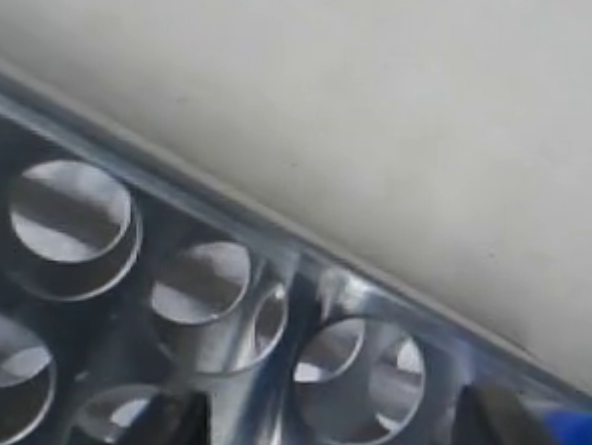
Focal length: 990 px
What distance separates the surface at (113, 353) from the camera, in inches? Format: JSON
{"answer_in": 6.0}
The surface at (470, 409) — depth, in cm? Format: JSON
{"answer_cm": 10.9}
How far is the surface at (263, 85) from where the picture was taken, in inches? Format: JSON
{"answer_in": 9.2}
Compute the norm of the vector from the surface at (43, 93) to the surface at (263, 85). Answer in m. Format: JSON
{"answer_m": 0.093}
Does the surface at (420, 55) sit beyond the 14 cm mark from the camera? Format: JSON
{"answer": true}
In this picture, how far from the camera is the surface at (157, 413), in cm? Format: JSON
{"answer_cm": 10.7}
